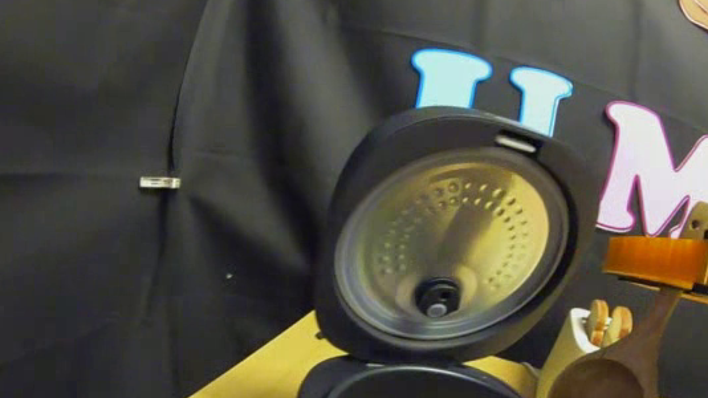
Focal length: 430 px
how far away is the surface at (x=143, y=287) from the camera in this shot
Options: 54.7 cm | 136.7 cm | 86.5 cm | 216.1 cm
86.5 cm
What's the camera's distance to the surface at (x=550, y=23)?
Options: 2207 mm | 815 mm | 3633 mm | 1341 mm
815 mm
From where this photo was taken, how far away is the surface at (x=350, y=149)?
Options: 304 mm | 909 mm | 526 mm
909 mm
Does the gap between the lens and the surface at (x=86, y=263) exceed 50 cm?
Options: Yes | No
Yes
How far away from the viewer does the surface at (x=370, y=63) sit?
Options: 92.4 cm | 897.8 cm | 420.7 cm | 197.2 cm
92.4 cm
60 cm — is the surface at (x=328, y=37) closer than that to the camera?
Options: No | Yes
No
